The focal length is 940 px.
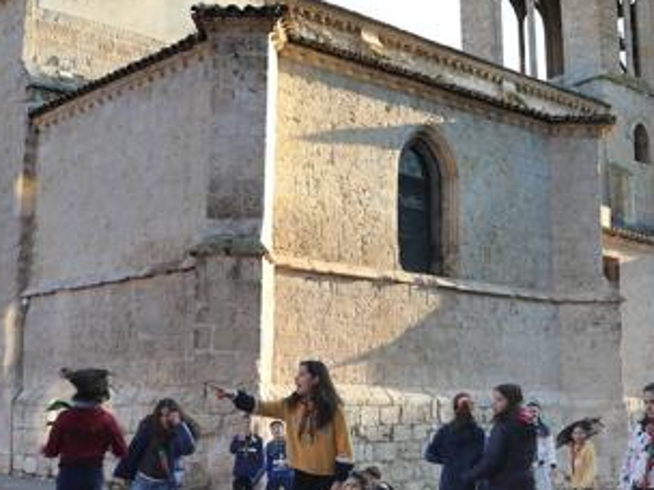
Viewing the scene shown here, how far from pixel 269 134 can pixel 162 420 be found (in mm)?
7456

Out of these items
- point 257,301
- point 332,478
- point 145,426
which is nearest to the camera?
point 332,478

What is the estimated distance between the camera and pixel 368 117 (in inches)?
688

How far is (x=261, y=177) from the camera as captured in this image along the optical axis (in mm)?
14957

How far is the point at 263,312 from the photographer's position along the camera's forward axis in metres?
14.5

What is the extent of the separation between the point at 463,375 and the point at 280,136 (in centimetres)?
577

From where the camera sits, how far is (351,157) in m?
17.1

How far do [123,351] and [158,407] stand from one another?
797cm

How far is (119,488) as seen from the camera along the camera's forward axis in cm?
1551

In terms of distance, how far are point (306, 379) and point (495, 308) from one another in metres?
12.3

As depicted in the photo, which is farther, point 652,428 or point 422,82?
point 422,82

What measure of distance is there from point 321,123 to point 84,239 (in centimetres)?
520

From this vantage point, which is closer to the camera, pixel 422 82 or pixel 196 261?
pixel 196 261

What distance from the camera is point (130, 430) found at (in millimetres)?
15600

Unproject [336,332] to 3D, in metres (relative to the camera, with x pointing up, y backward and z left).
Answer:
(-1.51, -16.22, -0.18)

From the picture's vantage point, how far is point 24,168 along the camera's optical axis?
20165 mm

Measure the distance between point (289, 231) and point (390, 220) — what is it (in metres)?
2.31

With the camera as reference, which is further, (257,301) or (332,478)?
(257,301)

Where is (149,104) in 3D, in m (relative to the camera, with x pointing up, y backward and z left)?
(2.51, -17.29, 3.16)

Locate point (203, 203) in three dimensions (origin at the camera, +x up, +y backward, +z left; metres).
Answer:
(0.67, -15.53, 2.00)

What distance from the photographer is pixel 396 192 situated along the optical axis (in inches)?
700

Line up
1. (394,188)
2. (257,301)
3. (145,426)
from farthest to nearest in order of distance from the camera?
(394,188)
(257,301)
(145,426)

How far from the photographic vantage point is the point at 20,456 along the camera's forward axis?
18296 mm
